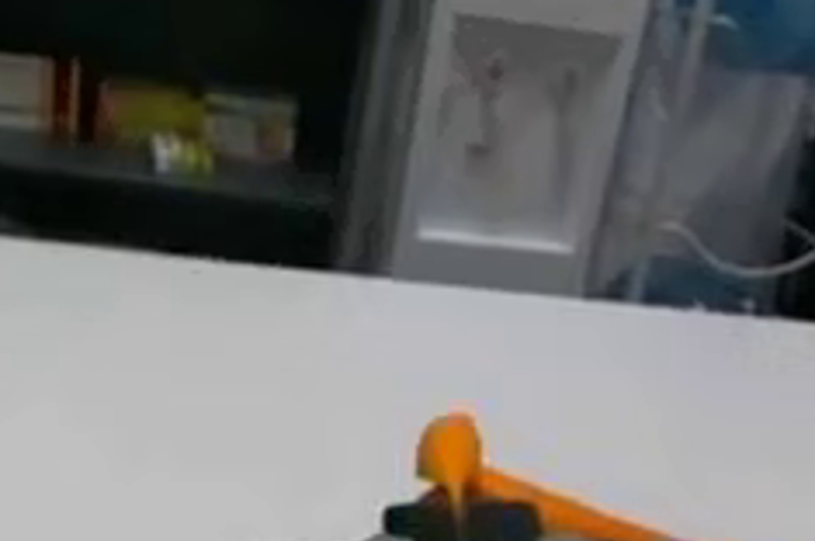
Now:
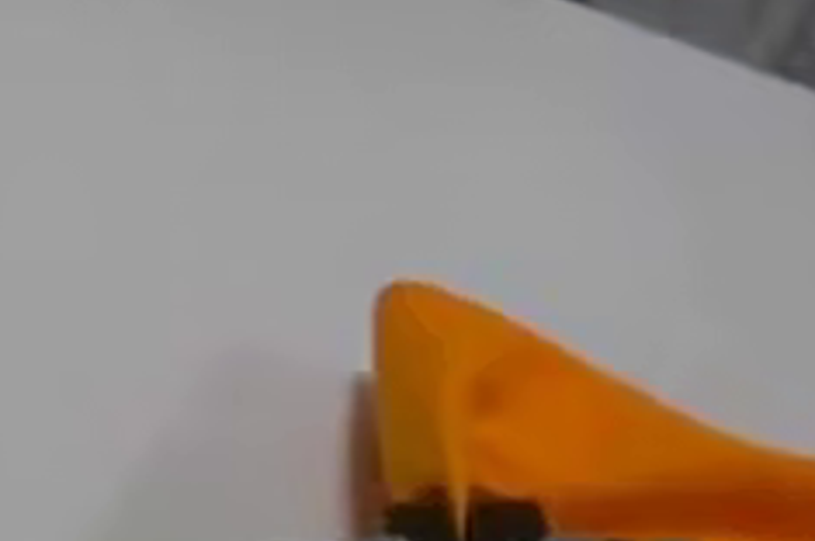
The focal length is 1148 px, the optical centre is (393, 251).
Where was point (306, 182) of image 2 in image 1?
out of view
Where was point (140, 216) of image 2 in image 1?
out of view
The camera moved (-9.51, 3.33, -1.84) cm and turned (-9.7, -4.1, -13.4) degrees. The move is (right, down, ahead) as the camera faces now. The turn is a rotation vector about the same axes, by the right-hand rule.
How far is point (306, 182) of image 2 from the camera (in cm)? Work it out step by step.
Same point in image 1: out of view, so can't triangulate
Depth by eye ≈ 37.9 cm
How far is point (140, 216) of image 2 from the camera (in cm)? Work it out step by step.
Same point in image 1: out of view, so can't triangulate
Depth by eye ≈ 33.2 cm
